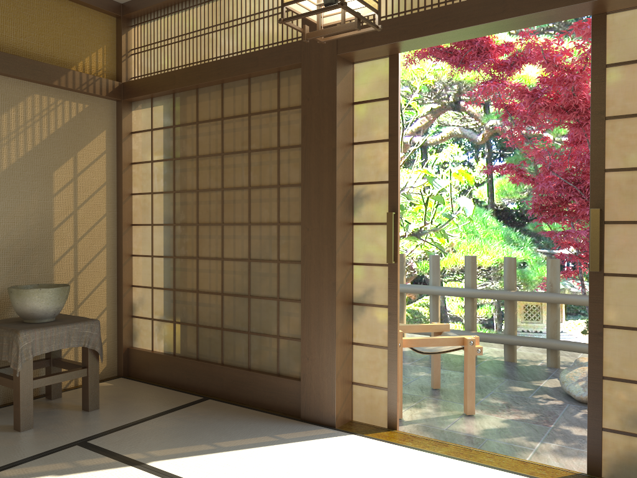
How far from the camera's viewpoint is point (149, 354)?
434 cm

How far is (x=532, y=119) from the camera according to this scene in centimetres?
511

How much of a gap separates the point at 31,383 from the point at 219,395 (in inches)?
47.9

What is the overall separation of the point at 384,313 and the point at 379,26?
197 centimetres

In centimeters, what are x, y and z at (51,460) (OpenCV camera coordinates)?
(-137, 113, 282)

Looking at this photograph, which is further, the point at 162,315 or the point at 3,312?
the point at 162,315

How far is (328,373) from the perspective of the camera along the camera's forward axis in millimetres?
3329

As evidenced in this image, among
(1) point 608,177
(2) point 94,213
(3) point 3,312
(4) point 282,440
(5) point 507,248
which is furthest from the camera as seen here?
(5) point 507,248

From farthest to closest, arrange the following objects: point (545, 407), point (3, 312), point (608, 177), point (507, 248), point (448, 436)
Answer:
point (507, 248) → point (545, 407) → point (3, 312) → point (448, 436) → point (608, 177)

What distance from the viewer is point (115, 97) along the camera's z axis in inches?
172

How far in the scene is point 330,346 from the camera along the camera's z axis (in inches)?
131

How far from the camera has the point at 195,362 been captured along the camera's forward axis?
13.3ft

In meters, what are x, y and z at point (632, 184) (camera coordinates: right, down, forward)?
(1.47, -0.26, 2.59)

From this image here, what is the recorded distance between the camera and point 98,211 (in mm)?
4343

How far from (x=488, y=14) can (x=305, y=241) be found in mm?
1609

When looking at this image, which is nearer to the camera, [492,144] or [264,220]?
[264,220]

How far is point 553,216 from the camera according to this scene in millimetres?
5719

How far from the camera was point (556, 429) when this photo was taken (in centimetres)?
359

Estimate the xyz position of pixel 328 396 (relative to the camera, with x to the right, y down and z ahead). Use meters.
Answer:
(0.06, 0.95, 3.33)

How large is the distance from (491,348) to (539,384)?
1.88m

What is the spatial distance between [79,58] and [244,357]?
2579 mm

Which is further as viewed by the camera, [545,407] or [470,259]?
[470,259]

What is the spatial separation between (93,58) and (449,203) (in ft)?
20.3
